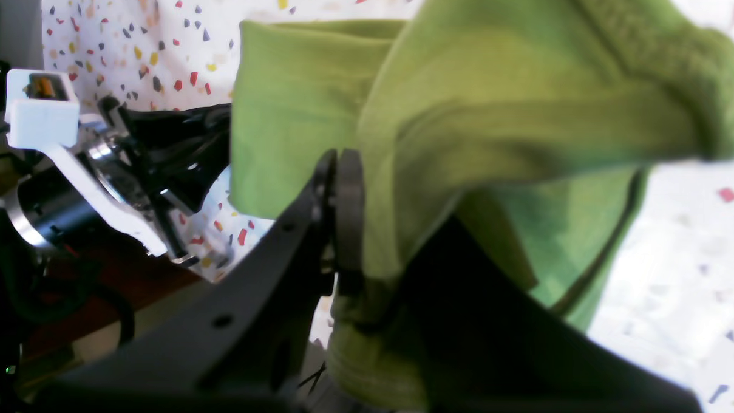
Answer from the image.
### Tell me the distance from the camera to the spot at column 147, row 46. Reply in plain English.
12.2 inches.

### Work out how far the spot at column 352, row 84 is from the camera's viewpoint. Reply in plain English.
Roughly 7.6 inches.

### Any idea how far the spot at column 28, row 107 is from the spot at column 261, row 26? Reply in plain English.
Looks like 5.4 inches.

